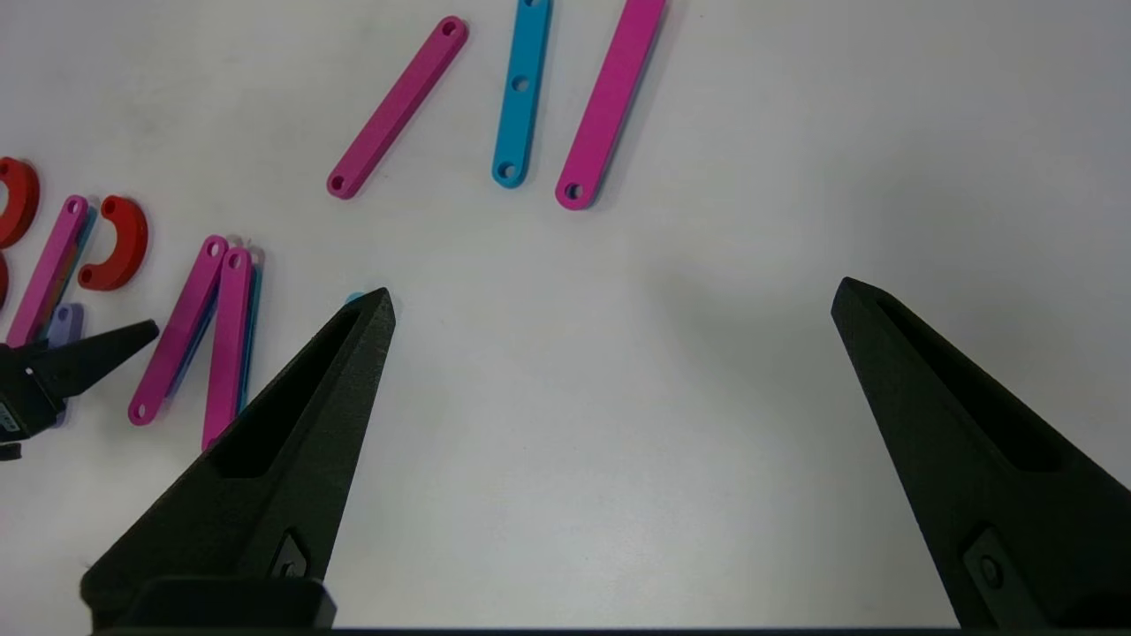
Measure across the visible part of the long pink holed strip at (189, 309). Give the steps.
Physical size: about 13.2 cm
Edge pixels: (137, 425), (222, 237)
Apparent size = sqrt((222 - 137)^2 + (425 - 237)^2) = 206 px
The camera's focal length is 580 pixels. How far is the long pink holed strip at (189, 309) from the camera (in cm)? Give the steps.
Depth = focal length * physical size / apparent size = 580 * 13.2 / 206 = 37.2 cm
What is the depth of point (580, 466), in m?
0.285
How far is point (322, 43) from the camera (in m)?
0.373
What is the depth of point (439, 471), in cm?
30.6
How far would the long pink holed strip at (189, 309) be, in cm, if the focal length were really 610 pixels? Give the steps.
Depth = focal length * physical size / apparent size = 610 * 13.2 / 206 = 39.1 cm
